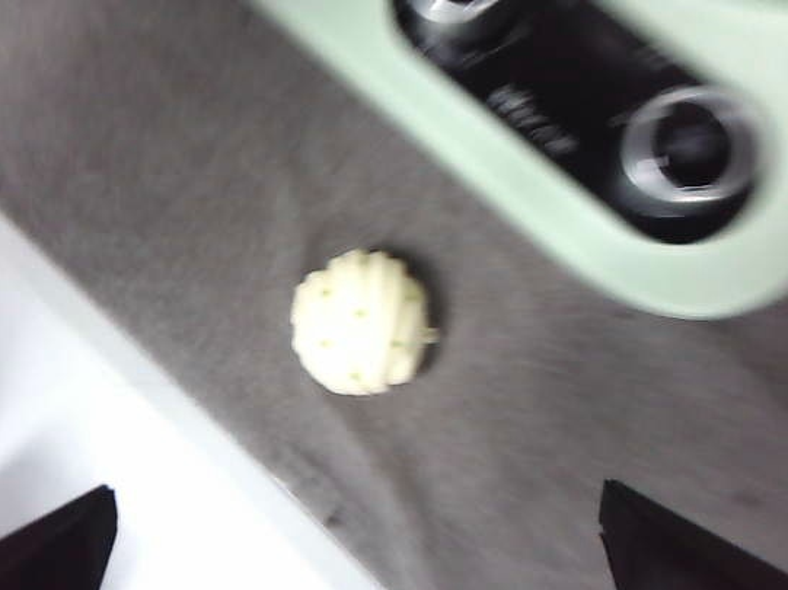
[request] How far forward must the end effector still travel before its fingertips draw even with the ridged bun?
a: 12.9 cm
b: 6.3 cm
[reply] a: 12.9 cm
